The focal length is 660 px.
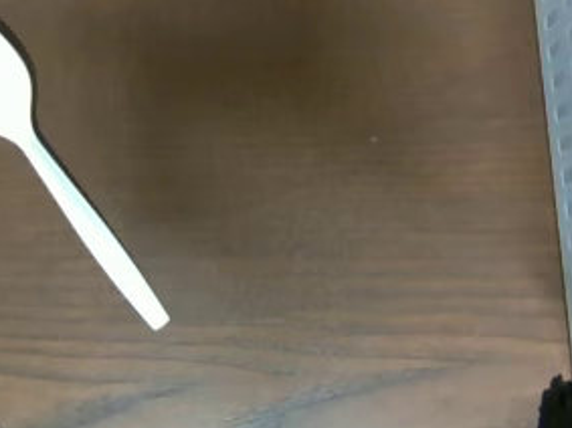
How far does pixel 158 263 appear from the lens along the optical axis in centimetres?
28.1

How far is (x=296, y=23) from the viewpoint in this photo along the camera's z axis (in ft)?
0.969

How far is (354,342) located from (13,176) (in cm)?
16.4

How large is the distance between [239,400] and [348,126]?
0.416 feet

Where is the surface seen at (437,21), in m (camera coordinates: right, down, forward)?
(0.068, -0.087, 0.300)

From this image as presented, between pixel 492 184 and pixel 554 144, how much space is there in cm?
3.2

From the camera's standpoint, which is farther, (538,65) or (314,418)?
(538,65)

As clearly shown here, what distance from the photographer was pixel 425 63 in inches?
11.69

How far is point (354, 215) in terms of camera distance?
288 millimetres

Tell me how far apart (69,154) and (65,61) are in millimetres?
43

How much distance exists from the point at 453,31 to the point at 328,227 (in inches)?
4.15

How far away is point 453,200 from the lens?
11.48 inches

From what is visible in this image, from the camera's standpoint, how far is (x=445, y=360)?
285 millimetres

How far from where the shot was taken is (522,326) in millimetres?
288

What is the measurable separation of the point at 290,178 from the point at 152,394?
0.109 m

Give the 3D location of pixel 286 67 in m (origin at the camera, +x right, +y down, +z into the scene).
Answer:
(-0.001, -0.066, 0.293)

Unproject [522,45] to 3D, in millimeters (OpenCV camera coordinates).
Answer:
(105, -76, 301)

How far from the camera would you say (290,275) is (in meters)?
0.284

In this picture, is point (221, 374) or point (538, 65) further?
point (538, 65)

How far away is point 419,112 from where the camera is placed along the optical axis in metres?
0.295
